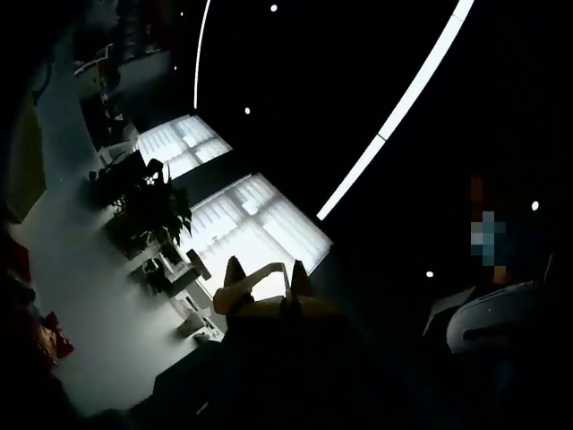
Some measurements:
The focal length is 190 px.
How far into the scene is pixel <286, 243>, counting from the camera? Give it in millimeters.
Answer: 2558 millimeters.
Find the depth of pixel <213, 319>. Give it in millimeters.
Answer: 1778 millimeters.
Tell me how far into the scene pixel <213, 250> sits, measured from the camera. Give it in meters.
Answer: 2.181 meters.
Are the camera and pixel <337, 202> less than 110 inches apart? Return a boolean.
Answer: True
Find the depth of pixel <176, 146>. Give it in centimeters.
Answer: 283.1 centimeters.
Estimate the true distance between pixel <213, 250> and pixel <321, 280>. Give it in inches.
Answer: 56.7 inches.
